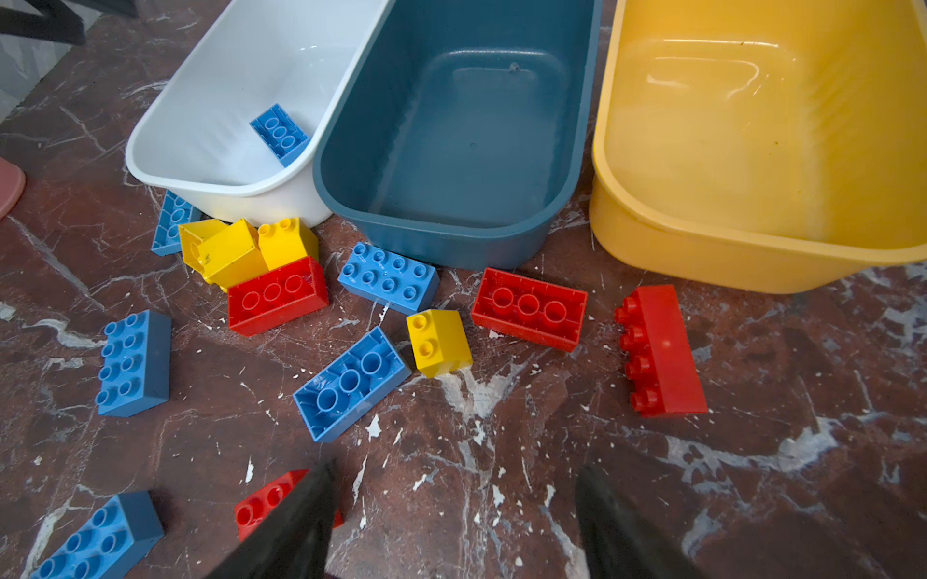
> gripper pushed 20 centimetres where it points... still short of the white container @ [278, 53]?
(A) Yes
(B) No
(A)
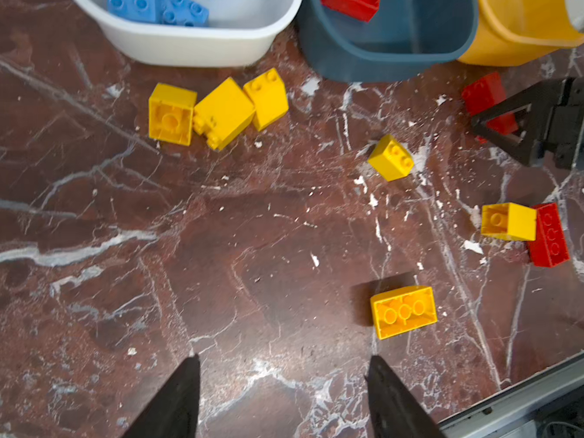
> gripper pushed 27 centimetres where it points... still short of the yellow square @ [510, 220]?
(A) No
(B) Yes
(A)
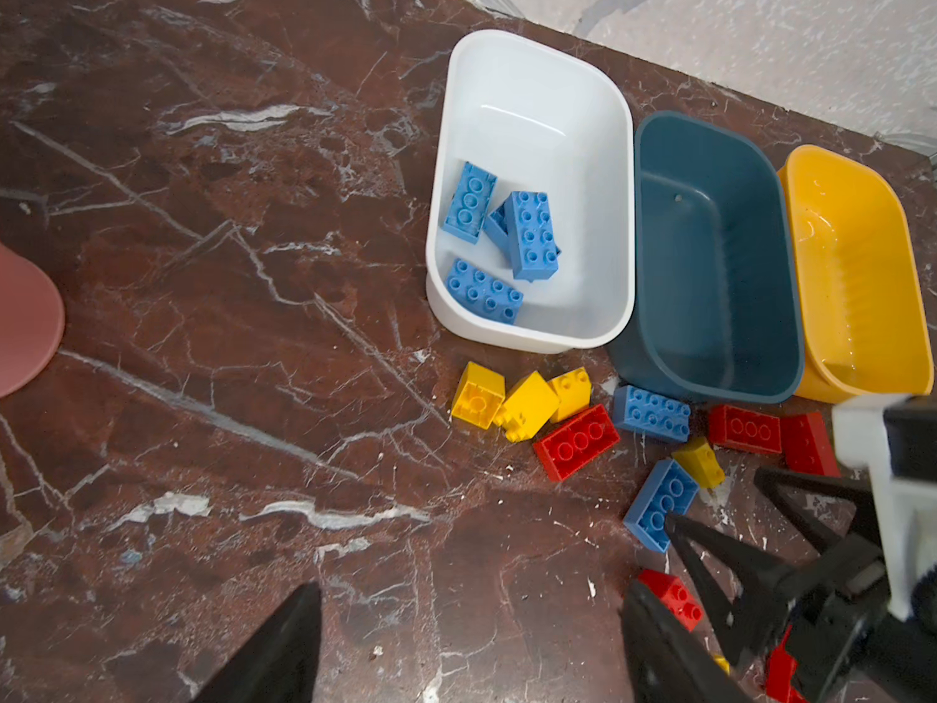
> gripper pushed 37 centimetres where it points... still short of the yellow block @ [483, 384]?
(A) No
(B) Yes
(A)
